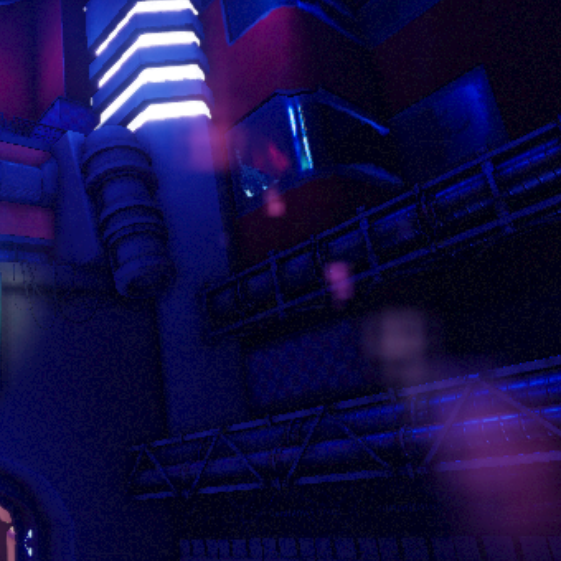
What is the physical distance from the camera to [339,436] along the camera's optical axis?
16988 millimetres

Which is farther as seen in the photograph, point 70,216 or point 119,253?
point 70,216

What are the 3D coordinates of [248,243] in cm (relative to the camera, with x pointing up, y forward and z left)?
(204, 2746, 163)

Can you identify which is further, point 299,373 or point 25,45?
point 25,45

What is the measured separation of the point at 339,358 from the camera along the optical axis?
22043mm

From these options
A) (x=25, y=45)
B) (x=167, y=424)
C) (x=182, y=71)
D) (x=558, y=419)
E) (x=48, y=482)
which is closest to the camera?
(x=558, y=419)

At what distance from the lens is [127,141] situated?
25.1 meters

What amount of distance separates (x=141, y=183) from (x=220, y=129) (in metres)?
7.01

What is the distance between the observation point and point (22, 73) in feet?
123

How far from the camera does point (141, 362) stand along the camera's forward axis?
84.5 ft

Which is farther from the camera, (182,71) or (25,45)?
(25,45)

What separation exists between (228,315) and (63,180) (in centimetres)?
1069

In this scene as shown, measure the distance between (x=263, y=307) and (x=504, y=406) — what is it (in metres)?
13.7

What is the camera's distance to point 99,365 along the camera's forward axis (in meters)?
24.3

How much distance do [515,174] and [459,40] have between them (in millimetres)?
15762

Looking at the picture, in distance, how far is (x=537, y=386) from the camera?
12904mm

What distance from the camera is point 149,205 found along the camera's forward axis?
78.6 ft

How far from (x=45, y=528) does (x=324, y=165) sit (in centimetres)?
1992

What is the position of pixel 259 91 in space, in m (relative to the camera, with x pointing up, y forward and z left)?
(10.19, 27.53, 1.07)

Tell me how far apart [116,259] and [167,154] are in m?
8.14

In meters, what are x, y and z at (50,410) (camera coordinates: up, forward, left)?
(-5.12, 22.34, 9.27)

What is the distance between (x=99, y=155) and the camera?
24794 millimetres

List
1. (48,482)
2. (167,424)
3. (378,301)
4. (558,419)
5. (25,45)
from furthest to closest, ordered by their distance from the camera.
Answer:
(25,45) → (167,424) → (378,301) → (48,482) → (558,419)
